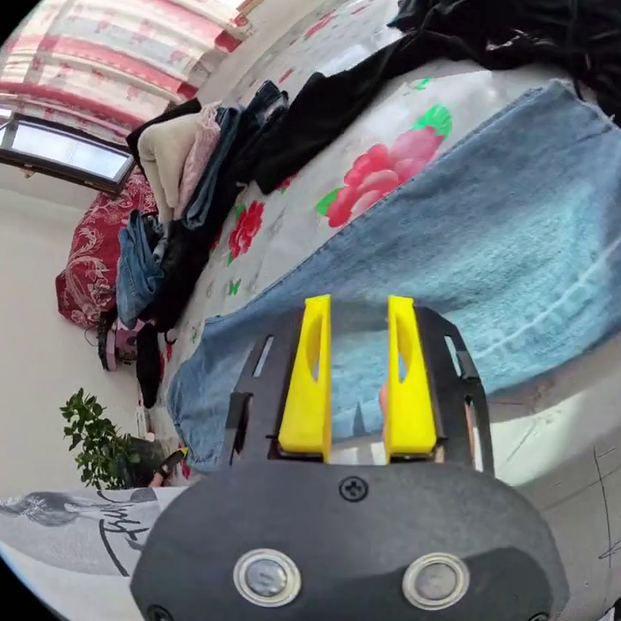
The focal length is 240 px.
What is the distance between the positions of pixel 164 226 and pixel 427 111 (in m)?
0.88

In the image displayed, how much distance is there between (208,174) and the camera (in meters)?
0.55

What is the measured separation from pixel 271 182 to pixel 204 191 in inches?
8.72

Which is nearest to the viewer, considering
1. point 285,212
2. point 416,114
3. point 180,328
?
point 416,114

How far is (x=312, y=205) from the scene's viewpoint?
0.39 meters

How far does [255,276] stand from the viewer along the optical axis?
47.9cm

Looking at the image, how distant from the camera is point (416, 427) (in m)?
0.06

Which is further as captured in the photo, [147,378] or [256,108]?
[147,378]

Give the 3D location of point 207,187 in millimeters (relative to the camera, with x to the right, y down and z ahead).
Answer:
(-286, -323, 569)

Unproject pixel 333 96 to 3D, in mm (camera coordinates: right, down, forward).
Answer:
(28, -433, 365)

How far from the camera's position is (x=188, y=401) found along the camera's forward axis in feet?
1.80

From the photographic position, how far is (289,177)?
0.46m

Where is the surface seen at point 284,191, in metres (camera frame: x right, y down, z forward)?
(-0.061, -0.249, 0.467)

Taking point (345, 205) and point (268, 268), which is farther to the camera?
point (268, 268)

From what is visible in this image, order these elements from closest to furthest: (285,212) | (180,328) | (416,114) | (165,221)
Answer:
(416,114) < (285,212) < (165,221) < (180,328)

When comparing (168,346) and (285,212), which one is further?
(168,346)

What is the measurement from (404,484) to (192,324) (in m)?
0.79

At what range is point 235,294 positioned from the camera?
529 millimetres

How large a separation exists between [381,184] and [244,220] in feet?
1.29

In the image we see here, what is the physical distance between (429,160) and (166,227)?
2.859 feet

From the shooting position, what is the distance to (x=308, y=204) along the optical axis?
0.40 metres

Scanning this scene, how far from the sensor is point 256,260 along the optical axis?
0.49 metres

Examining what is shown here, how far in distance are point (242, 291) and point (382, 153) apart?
0.38 meters
